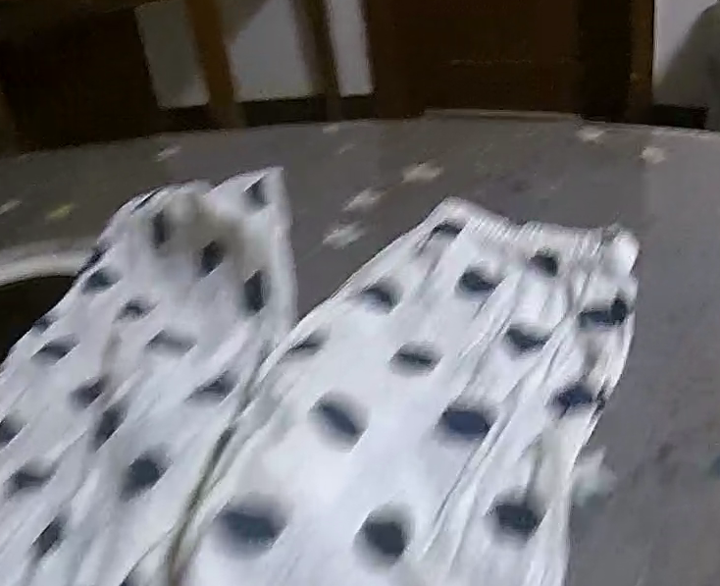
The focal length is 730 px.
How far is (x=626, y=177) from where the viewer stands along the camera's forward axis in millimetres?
457

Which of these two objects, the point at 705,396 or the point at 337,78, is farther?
the point at 337,78

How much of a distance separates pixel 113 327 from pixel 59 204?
231mm

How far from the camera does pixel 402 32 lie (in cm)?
235.3

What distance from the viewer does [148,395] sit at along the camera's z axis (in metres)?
0.311

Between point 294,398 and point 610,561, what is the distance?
12.9 centimetres

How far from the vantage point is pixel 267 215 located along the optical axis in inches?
14.83

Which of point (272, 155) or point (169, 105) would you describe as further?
point (169, 105)

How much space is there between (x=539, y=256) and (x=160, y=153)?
0.376 metres

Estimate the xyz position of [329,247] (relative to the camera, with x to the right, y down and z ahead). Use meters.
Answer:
(-0.018, -0.026, 0.418)

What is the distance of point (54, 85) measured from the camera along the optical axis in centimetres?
270.5

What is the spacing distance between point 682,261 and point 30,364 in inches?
14.08

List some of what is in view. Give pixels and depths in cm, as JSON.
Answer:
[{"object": "wooden side table", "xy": [209, 31], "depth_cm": 156.8}, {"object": "trousers", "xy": [385, 449], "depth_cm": 26.4}]

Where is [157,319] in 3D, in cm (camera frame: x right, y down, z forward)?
(-10.9, 1.2, 38.3)

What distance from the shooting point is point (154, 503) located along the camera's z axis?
0.809 feet

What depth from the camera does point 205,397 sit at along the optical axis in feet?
1.017

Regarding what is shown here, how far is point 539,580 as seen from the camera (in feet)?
0.699

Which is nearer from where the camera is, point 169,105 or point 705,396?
point 705,396
